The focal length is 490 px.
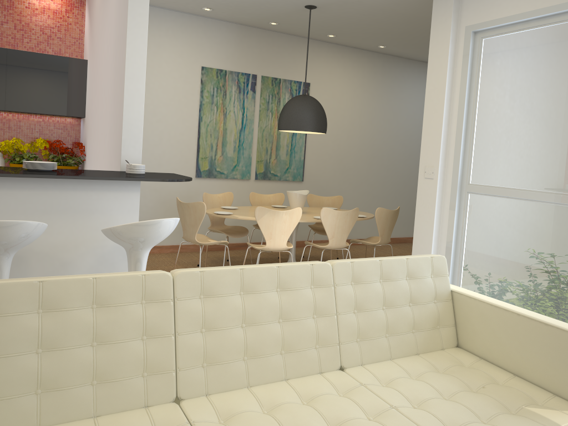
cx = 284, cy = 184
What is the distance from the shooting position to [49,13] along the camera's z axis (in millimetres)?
5690

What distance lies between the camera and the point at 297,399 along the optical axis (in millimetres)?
2014

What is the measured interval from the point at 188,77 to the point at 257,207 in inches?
102

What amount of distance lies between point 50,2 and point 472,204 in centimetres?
512

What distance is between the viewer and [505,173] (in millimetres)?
4176

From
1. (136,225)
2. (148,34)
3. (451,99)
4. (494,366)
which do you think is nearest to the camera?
(494,366)

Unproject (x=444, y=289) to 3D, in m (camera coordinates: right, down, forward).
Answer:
(0.88, 0.58, 2.70)

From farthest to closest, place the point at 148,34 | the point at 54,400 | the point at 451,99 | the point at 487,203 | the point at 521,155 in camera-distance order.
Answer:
1. the point at 148,34
2. the point at 451,99
3. the point at 487,203
4. the point at 521,155
5. the point at 54,400

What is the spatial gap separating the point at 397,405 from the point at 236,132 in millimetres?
5322

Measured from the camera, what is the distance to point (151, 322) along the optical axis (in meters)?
1.91

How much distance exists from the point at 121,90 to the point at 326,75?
434 cm

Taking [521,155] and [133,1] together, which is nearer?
[133,1]

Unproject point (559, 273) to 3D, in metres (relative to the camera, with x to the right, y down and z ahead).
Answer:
(2.10, 0.68, 3.75)

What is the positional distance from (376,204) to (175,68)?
4008 millimetres

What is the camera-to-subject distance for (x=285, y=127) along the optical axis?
18.8ft

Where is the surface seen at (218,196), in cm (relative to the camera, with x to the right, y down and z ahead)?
(-82, 16, 619)

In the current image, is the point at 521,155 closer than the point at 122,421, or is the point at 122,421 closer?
the point at 122,421

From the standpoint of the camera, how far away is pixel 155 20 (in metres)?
6.28

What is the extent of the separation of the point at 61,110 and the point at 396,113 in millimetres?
5279

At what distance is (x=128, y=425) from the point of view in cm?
172

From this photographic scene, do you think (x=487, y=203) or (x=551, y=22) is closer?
(x=551, y=22)

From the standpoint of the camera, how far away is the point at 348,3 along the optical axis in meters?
5.61

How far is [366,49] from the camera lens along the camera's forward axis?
311 inches
